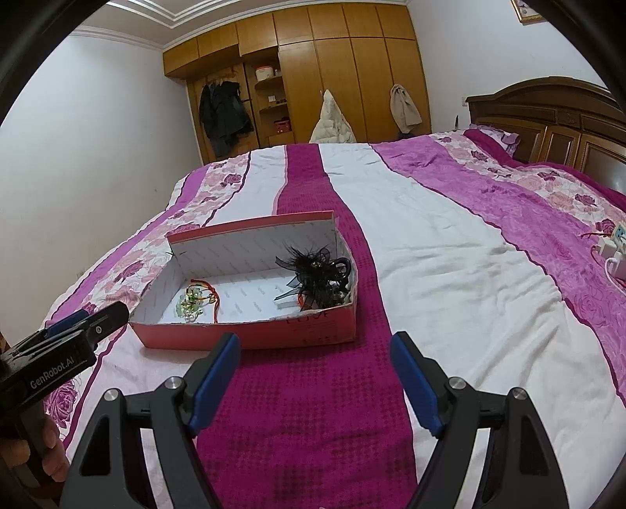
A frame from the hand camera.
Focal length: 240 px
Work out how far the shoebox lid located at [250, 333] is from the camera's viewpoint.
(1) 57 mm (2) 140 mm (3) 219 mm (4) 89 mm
(3) 219 mm
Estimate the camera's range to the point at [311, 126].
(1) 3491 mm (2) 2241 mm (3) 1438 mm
(2) 2241 mm
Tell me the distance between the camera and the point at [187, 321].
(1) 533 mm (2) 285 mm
(2) 285 mm
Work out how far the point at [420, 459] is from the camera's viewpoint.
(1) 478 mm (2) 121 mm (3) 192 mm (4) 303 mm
(2) 121 mm
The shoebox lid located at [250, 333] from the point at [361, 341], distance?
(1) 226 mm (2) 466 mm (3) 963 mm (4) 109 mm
(4) 109 mm
